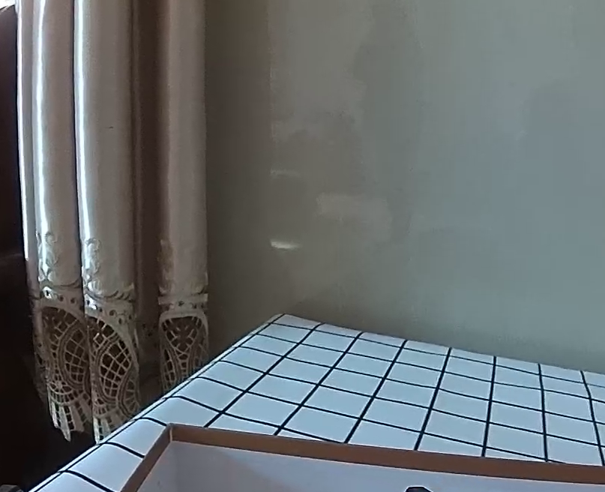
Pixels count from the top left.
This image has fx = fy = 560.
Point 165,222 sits 23.0 in from the camera.
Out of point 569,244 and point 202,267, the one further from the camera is point 202,267.
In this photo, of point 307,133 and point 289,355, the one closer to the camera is point 289,355.
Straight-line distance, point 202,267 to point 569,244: 15.6 in.
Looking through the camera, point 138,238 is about 22.7 in away.
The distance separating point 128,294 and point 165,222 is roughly 3.4 in.
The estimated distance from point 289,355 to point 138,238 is 8.1 in.
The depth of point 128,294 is 22.2 in.
